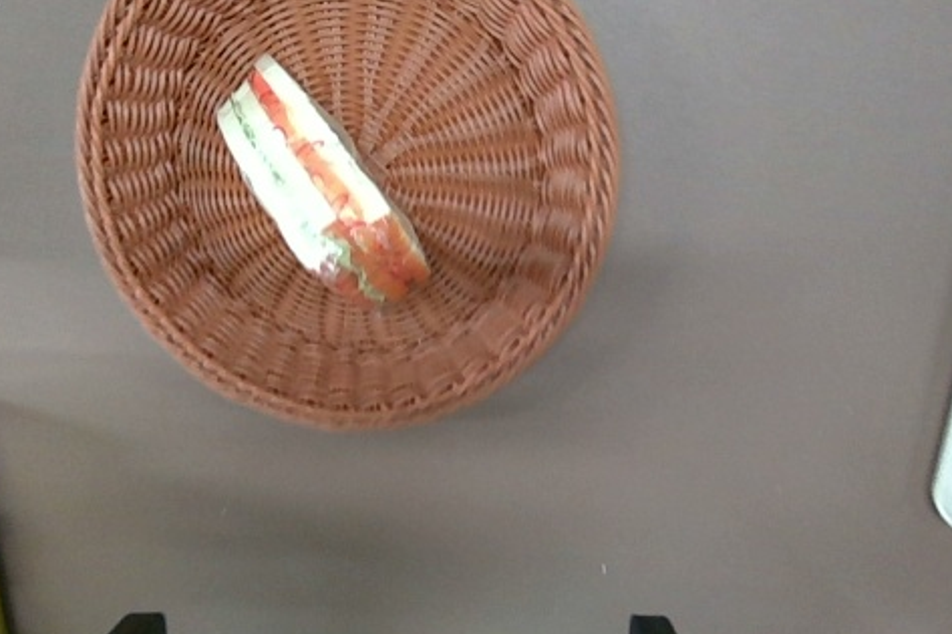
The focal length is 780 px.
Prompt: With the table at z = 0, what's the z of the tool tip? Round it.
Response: About 35 cm

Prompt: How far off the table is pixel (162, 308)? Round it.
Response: About 5 cm

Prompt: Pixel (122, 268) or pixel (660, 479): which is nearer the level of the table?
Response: Pixel (660, 479)

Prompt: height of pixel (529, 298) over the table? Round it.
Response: About 4 cm

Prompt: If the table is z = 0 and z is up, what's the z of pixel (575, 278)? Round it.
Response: About 6 cm

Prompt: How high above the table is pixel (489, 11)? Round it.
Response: About 2 cm

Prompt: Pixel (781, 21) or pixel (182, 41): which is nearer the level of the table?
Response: Pixel (781, 21)

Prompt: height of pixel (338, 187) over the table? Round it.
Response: About 11 cm

